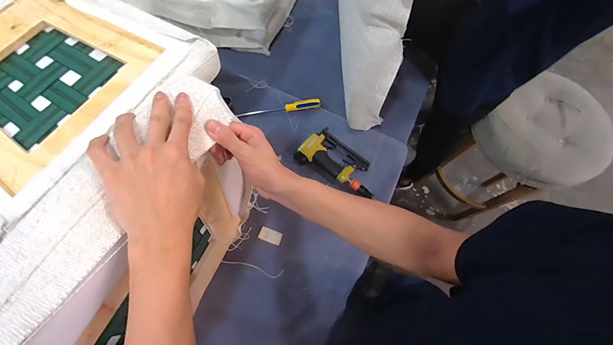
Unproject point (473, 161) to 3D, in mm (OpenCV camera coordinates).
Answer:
(997, -64, 1667)

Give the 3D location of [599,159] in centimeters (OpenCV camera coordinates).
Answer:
(99.0, -4.3, 94.4)

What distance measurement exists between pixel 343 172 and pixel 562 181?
0.750 meters

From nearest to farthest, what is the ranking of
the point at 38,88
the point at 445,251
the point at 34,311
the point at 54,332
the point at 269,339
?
the point at 34,311, the point at 54,332, the point at 445,251, the point at 38,88, the point at 269,339

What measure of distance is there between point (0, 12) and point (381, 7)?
0.811 metres

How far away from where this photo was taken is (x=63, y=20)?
0.599 metres

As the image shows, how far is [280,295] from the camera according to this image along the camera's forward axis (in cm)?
71.3

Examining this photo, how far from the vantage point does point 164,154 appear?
295 millimetres

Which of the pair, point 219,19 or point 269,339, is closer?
point 269,339

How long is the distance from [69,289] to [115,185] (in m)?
0.100

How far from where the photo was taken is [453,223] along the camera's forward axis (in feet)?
5.173

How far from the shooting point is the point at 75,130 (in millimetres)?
503

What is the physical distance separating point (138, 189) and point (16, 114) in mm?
474

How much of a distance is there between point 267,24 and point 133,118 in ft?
2.333

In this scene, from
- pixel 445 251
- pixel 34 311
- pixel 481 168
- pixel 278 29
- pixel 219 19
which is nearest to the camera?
pixel 34 311

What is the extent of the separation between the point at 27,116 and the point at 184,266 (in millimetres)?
524

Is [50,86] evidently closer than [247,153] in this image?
No

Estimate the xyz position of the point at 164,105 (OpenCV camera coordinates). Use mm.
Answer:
(-175, -82, 344)

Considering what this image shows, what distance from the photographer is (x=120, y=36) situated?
583mm

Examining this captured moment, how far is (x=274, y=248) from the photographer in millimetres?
757

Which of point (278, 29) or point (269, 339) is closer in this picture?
point (269, 339)

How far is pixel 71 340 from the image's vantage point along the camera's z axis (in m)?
0.296

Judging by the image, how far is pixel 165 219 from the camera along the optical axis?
0.909 feet
